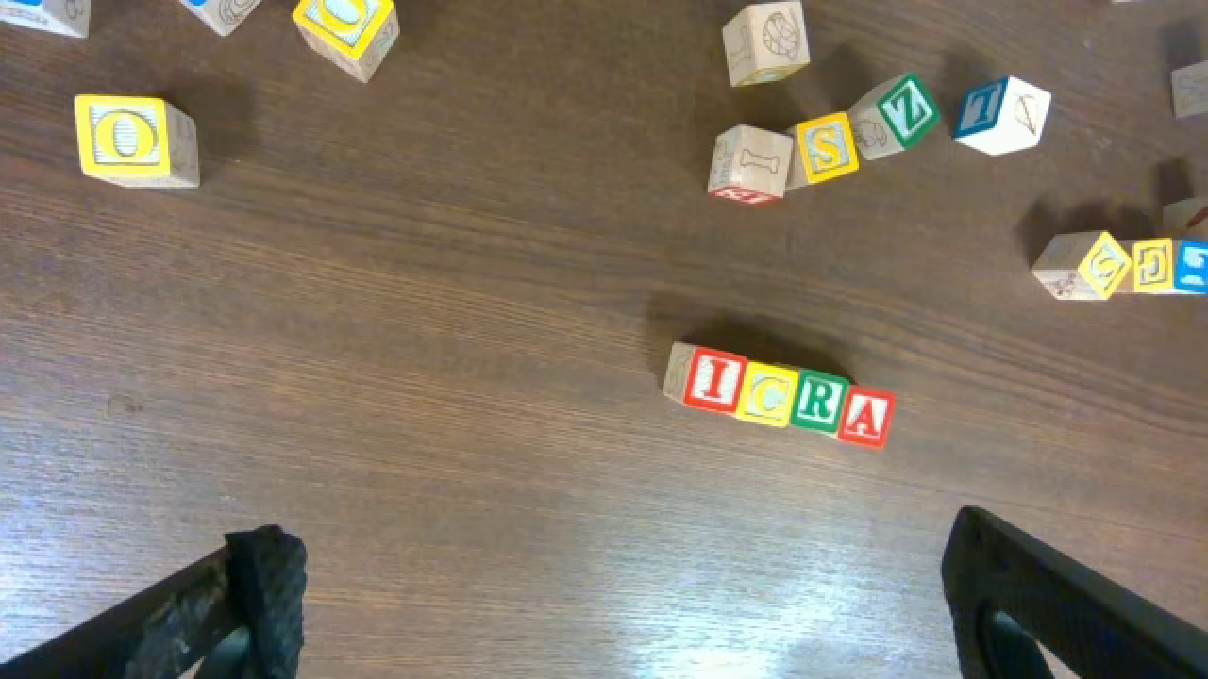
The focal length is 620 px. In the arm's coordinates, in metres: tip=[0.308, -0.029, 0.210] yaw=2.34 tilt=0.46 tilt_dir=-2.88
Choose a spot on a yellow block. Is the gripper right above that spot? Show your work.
Yellow block: pixel (769, 383)
Going straight down, the gripper lands at: (500, 382)
Error right in the image ≈ 0.134 m
Error up in the image ≈ 0.000 m
Image right, in the arm's axes = (cos(yaw), sin(yaw)) = (cos(2.34), sin(2.34)) = (-0.696, 0.718)
Image up, in the arm's axes = (-sin(yaw), cos(yaw)) = (-0.718, -0.696)
Move = error right * image right + error up * image up = 0.134 * (-0.696, 0.718) + 0.000 * (-0.718, -0.696) = (-0.093, 0.096) m
New position = tip + move = (0.308, -0.029) + (-0.093, 0.096) = (0.215, 0.067) m
Distance to move = sqrt((-0.093)^2 + 0.096^2) = 0.134 m
Lined up (within 0.02 m)? 0.134 >= 0.02, so no
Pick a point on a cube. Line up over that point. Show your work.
Cube: pixel (765, 38)
Going straight down, the gripper lands at: (500, 382)
Error right in the image ≈ 0.125 m
Error up in the image ≈ 0.170 m
Image right, in the arm's axes = (cos(yaw), sin(yaw)) = (cos(2.34), sin(2.34)) = (-0.696, 0.718)
Image up, in the arm's axes = (-sin(yaw), cos(yaw)) = (-0.718, -0.696)
Move = error right * image right + error up * image up = 0.125 * (-0.696, 0.718) + 0.170 * (-0.718, -0.696) = (-0.209, -0.029) m
New position = tip + move = (0.308, -0.029) + (-0.209, -0.029) = (0.099, -0.058) m
Distance to move = sqrt((-0.209)^2 + (-0.029)^2) = 0.211 m
Lined up before moving (within 0.02 m)? 0.211 >= 0.02, so no
